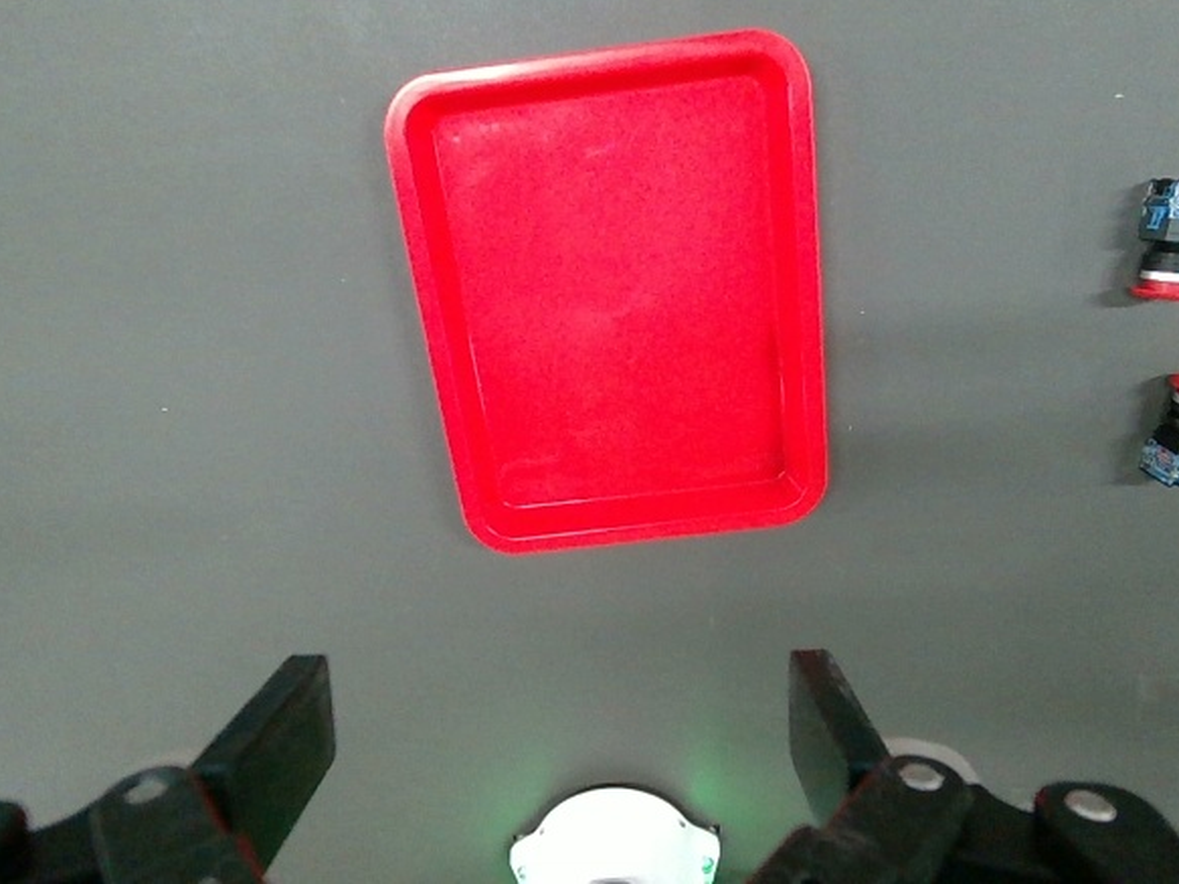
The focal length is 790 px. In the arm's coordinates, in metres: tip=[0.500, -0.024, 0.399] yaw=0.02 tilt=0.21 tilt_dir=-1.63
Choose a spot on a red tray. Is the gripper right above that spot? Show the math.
Red tray: pixel (617, 300)
Spot straight below the gripper: (606, 325)
Error right in the picture ≈ 0.008 m
Error up in the picture ≈ 0.017 m
Picture right, in the arm's axes = (cos(yaw), sin(yaw)) = (cos(0.02), sin(0.02)) = (1.000, 0.020)
Picture up, in the arm's axes = (-sin(yaw), cos(yaw)) = (-0.020, 1.000)
Move = error right × picture right + error up × picture up = 0.008 × (1.000, 0.020) + 0.017 × (-0.020, 1.000) = (0.008, 0.017) m
Goal = tip + move = (0.500, -0.024) + (0.008, 0.017) = (0.508, -0.007) m
Length of the move = √(0.008² + 0.017²) = 0.019 m
Lined up (within 0.02 m)? 0.019 < 0.02, so yes
